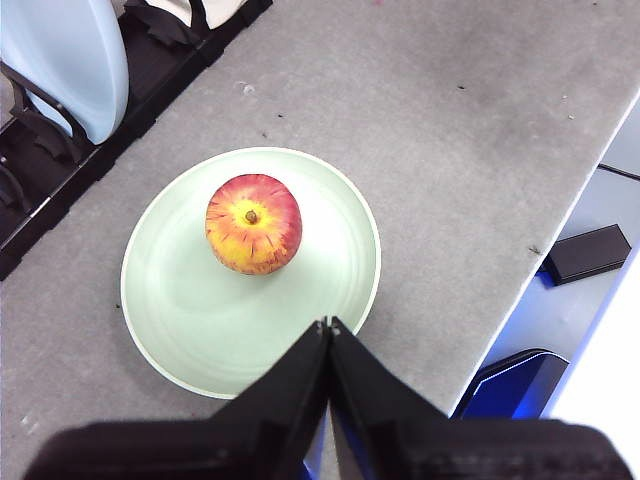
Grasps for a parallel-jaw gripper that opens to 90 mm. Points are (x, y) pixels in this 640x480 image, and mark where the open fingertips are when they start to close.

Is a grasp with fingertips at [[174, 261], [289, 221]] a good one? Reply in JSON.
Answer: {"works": false, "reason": "finger_hits_object"}

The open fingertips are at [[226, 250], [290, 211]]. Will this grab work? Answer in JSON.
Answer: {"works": false, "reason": "too_narrow"}

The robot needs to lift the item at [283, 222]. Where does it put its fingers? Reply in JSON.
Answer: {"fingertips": [[207, 265], [308, 198]]}

